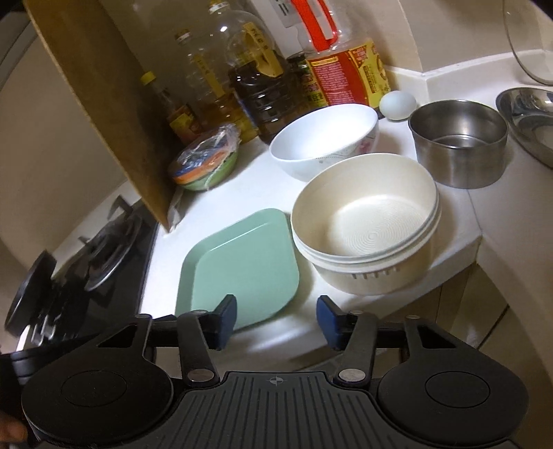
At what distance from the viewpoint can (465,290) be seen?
26.4 centimetres

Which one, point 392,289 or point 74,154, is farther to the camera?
point 74,154

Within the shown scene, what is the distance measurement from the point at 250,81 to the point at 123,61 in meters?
0.317

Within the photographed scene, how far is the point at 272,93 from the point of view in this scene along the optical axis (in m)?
0.363

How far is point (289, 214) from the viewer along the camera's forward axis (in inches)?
11.40

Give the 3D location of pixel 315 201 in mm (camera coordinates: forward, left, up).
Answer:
(226, -34, 33)

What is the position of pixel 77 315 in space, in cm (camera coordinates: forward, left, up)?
(38.9, 40.1, -15.3)

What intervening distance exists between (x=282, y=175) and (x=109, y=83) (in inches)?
13.78

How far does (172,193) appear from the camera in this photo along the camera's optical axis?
1.508ft

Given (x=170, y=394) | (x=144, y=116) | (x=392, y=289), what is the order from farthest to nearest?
(x=144, y=116), (x=392, y=289), (x=170, y=394)

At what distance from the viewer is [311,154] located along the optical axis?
307 millimetres

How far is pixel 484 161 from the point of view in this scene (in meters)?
0.166

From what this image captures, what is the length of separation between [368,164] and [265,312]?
15.6 centimetres

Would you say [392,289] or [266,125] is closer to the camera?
[392,289]

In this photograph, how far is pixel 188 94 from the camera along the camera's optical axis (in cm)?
45.3

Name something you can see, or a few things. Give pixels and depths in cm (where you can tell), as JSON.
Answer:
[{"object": "white bowl", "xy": [325, 141], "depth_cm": 30.3}, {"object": "steel pot", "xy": [459, 145]}, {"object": "cream bowls", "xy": [366, 238], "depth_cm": 21.8}, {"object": "egg", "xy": [397, 105], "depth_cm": 29.6}, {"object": "green plate", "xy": [241, 269], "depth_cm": 26.2}]

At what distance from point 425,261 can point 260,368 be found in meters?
0.163

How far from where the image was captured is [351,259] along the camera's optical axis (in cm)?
15.1
